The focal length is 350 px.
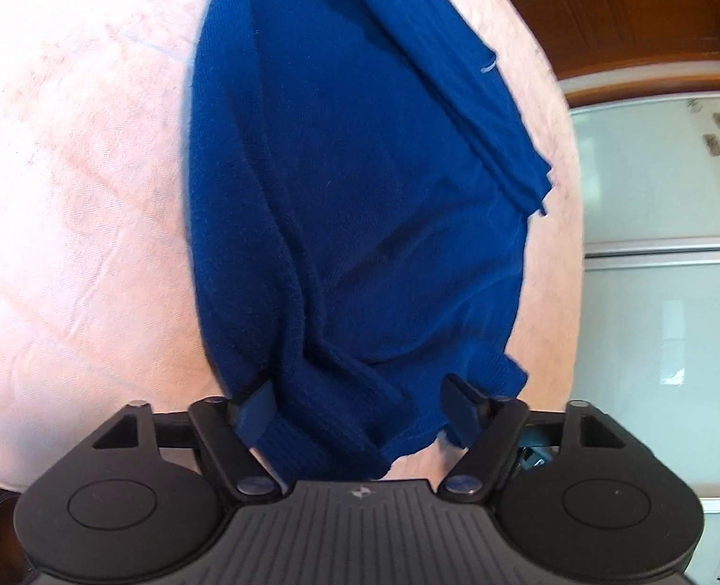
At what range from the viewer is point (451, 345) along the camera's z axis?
0.765ft

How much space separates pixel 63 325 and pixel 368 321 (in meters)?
0.142

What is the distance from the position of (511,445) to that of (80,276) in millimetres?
149

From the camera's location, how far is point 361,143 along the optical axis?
0.189 m

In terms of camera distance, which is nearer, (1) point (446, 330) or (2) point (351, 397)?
(2) point (351, 397)

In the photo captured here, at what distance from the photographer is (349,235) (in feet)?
0.571

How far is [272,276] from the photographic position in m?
0.141

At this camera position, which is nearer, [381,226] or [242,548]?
[242,548]

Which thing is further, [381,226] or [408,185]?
[408,185]

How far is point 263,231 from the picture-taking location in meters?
0.134

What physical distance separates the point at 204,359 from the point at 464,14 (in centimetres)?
46.6

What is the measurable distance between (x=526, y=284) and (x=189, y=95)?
378 millimetres

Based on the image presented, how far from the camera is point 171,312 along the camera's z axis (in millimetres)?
129

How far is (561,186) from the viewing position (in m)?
0.552

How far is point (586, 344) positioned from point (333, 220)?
955 millimetres

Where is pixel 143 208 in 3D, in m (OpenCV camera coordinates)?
(-0.087, -0.034, 0.119)

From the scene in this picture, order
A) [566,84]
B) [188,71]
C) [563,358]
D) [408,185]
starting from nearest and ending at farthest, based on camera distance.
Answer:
[188,71] → [408,185] → [563,358] → [566,84]

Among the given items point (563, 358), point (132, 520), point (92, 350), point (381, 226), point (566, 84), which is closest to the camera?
point (132, 520)

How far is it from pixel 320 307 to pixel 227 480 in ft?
0.327

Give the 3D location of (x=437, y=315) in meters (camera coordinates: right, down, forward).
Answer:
(0.050, 0.015, 0.226)

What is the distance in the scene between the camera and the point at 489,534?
0.045 metres

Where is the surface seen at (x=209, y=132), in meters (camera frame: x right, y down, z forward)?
(-0.059, -0.063, 0.119)

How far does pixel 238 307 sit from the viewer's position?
0.447ft
